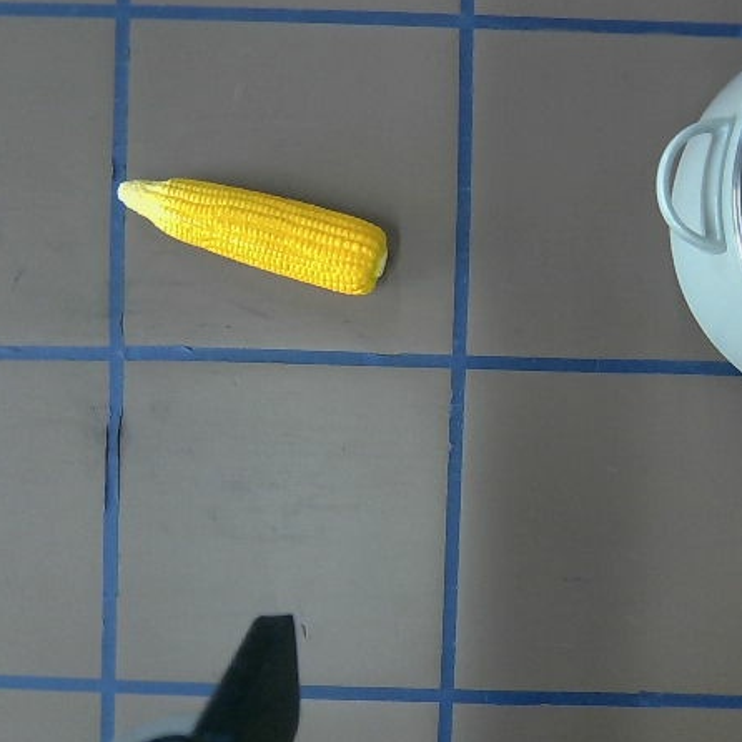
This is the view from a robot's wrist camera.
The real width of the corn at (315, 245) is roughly 4.6 centimetres.
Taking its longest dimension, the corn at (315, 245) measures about 18.5 centimetres.
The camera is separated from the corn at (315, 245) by 49.2 centimetres.
